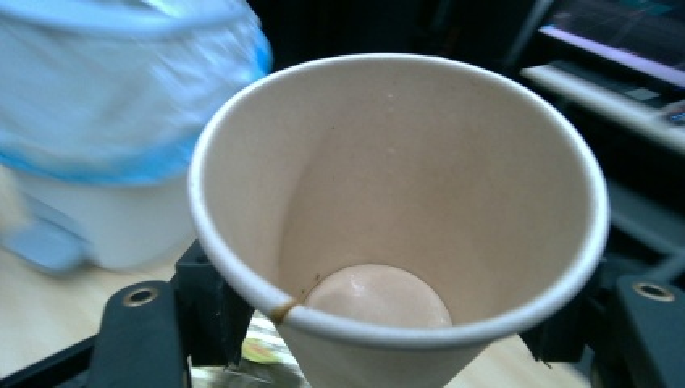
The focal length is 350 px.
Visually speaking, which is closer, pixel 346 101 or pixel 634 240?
pixel 346 101

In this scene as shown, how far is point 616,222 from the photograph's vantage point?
165.9cm

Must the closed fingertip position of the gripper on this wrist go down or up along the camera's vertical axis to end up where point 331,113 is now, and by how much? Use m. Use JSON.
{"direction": "up", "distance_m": 0.031}

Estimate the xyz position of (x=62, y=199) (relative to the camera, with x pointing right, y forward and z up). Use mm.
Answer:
(-232, 289, -4)

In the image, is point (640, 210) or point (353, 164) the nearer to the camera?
point (353, 164)

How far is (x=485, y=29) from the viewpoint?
164.8cm

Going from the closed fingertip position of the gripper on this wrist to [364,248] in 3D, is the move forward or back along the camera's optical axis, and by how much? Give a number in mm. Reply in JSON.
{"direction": "forward", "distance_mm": 44}

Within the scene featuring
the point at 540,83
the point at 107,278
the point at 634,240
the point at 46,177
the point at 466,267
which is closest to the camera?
the point at 466,267

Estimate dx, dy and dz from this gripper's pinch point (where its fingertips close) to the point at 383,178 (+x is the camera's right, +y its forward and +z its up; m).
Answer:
(0.006, 0.013, 0.014)

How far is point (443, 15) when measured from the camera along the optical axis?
190.3cm

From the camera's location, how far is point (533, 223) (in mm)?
81

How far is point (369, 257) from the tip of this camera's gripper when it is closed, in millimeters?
53

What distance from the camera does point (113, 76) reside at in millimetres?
223

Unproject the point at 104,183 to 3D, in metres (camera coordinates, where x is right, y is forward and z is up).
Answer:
(-0.177, 0.261, 0.009)

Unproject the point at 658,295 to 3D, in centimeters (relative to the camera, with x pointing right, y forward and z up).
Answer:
(5.9, 6.5, -1.9)

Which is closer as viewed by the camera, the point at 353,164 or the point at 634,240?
the point at 353,164

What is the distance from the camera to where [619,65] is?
57.33 inches

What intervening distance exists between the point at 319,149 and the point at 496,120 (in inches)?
1.97

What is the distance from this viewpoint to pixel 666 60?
4.431 feet

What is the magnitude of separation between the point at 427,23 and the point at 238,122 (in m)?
2.133

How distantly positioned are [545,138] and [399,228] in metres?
0.076

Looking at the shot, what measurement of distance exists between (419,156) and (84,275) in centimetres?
36.5

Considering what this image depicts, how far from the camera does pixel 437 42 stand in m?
1.985

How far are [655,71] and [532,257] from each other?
184.4 centimetres

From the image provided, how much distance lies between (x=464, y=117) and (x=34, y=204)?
38.8 cm

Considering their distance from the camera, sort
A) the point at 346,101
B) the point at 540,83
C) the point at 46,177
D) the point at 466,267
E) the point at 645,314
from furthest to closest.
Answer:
1. the point at 540,83
2. the point at 46,177
3. the point at 466,267
4. the point at 346,101
5. the point at 645,314

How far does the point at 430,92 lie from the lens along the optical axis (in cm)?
9.5
